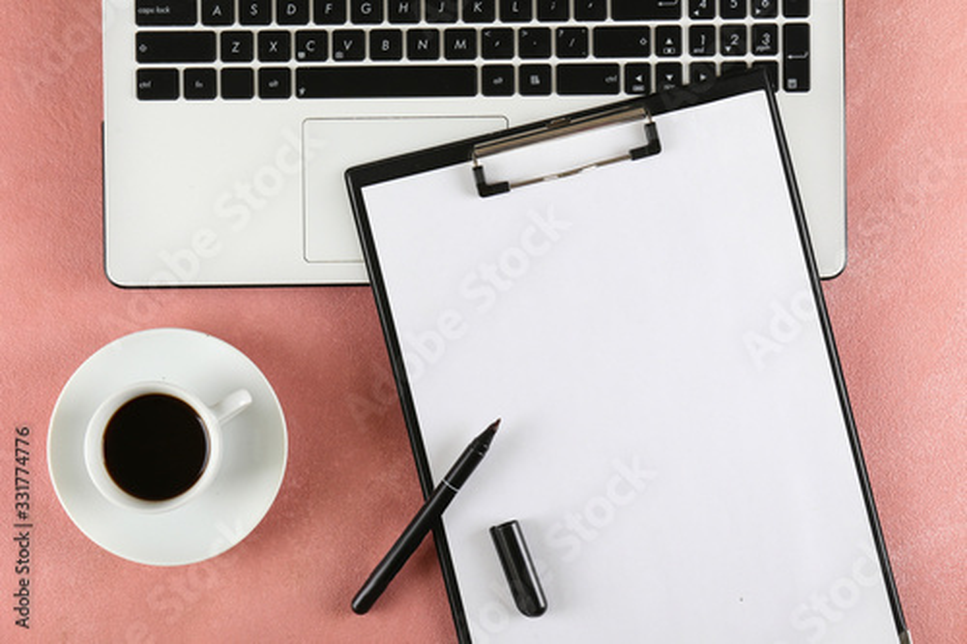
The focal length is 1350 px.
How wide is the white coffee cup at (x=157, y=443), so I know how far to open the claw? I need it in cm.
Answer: approx. 6.4 cm
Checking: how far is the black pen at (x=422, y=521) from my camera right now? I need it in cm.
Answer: approx. 68.0 cm
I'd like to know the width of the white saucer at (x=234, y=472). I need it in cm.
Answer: approx. 12.0 cm
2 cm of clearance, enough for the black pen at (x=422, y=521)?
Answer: yes
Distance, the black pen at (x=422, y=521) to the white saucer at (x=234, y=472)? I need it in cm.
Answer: approx. 9.8 cm
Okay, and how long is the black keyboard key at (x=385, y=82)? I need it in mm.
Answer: approx. 91 mm
